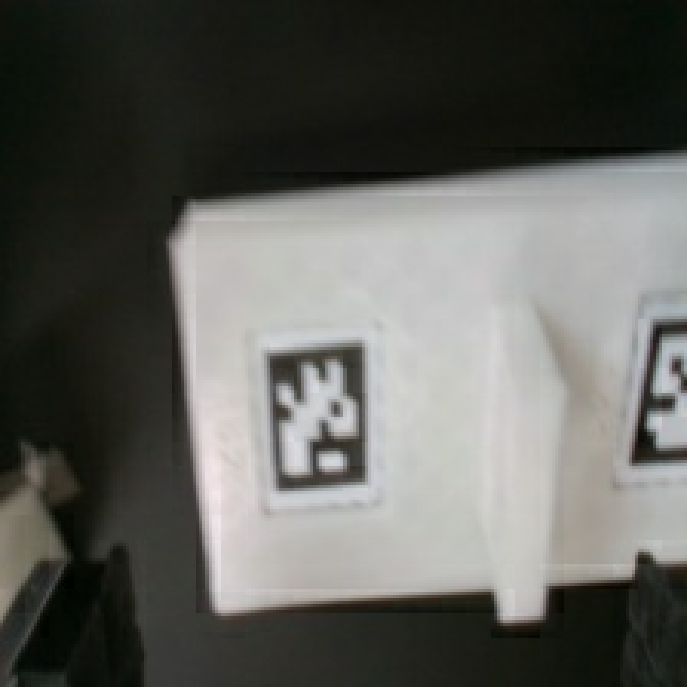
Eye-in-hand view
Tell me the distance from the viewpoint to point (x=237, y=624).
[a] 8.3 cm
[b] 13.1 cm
[b]
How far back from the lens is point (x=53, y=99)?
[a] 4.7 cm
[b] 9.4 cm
[b]
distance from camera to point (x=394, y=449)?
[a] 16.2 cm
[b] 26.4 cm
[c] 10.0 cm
[c]
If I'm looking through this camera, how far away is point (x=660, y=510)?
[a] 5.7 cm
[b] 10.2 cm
[b]
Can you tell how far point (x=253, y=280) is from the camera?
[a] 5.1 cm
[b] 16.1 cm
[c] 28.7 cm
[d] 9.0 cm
[d]
